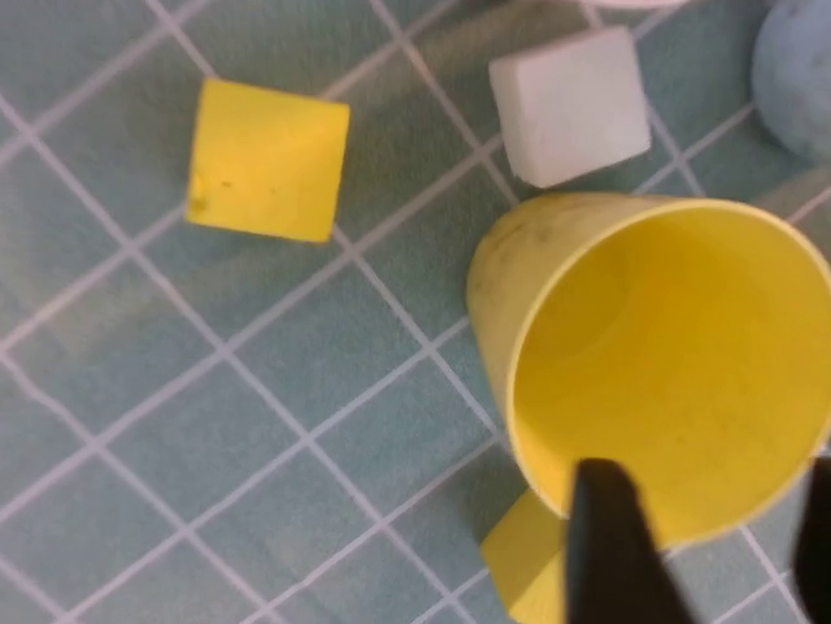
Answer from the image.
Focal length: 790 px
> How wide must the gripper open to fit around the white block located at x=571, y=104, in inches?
1.6
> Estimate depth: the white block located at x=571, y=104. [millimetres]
214
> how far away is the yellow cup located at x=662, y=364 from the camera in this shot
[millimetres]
222
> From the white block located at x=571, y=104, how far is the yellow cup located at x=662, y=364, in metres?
0.076
